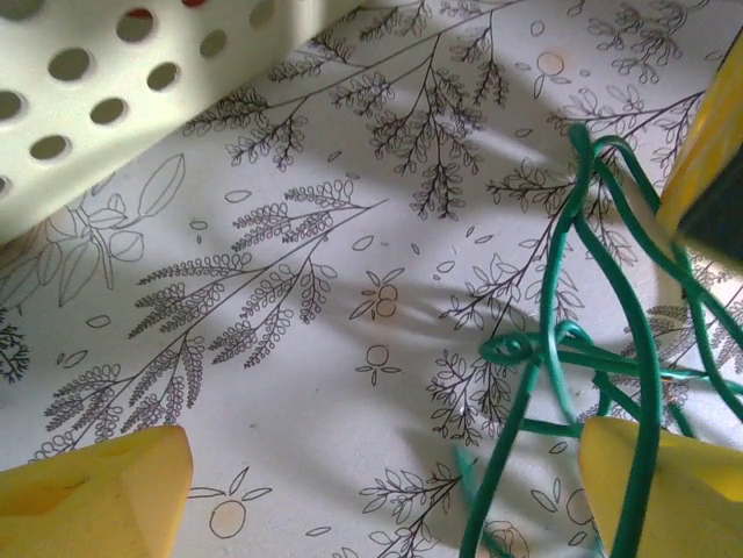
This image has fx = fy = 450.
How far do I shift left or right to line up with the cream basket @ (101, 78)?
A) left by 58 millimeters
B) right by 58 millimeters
A
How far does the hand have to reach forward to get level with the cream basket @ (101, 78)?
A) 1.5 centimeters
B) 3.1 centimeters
B
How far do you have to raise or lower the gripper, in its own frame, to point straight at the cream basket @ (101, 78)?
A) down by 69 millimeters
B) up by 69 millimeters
B
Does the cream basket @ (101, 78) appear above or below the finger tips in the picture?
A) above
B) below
A
